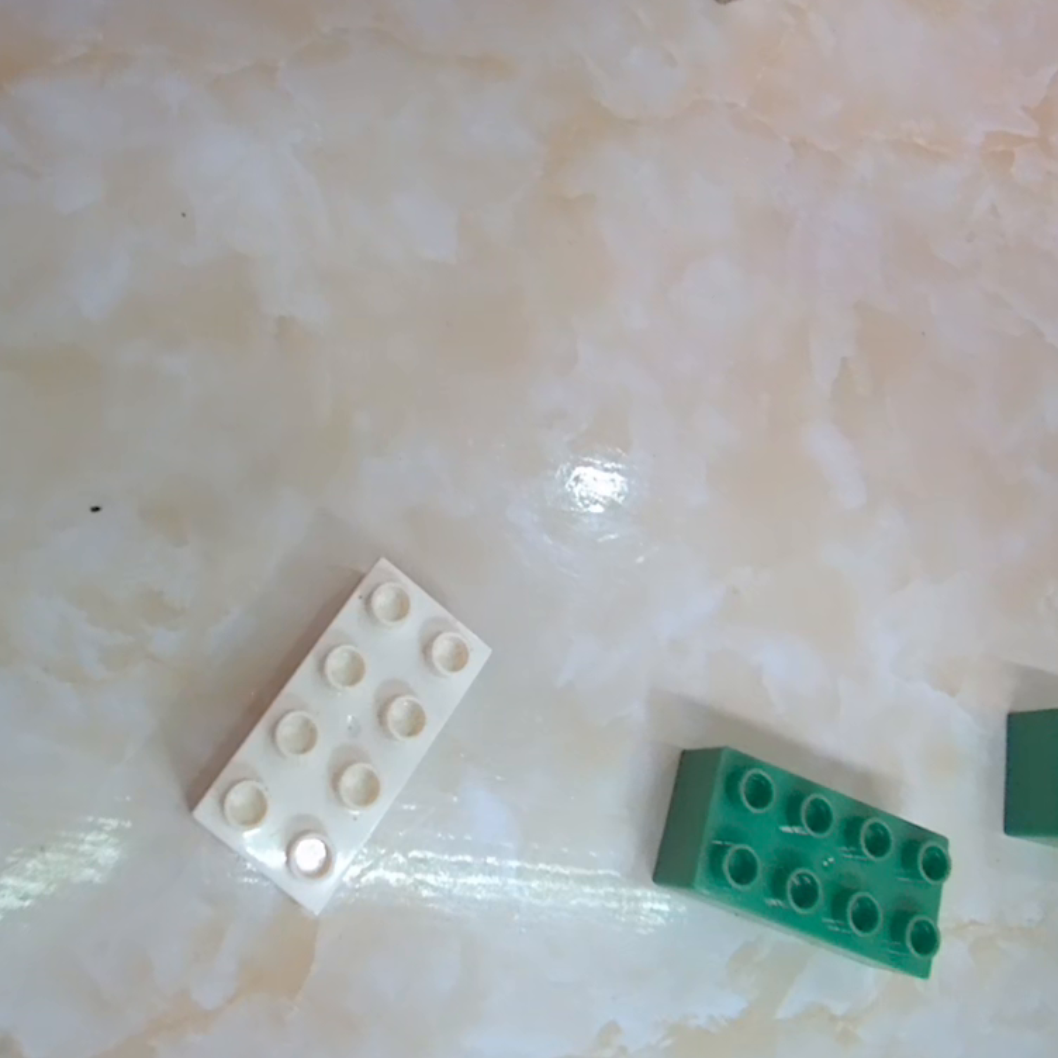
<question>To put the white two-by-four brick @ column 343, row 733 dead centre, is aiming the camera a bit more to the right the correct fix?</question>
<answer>No.</answer>
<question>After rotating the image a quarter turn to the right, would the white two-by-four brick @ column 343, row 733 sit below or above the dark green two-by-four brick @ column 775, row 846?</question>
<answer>Above.</answer>
